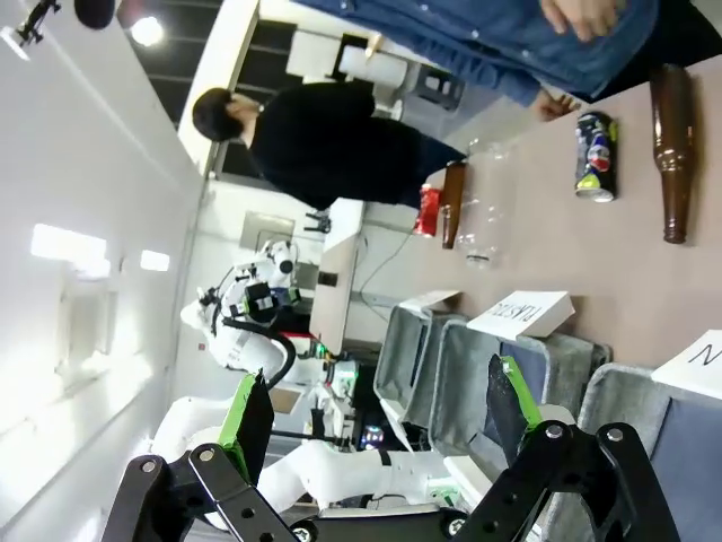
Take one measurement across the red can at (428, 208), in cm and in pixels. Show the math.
Real size ≈ 12.5 cm
Edge pixels: (424, 235), (433, 187)
Size in pixels = √((433 - 424)² + (235 - 187)²) = 49 px
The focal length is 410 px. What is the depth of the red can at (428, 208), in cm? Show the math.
Distance = focal length × real size / size in pixels = 410 × 12.5 / 49 = 104.6 cm
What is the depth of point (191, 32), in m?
4.83
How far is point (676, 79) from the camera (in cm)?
31.1
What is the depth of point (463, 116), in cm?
308.4
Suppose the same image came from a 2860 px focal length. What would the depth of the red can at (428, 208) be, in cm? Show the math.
Distance = focal length × real size / size in pixels = 2860 × 12.5 / 49 = 729.6 cm
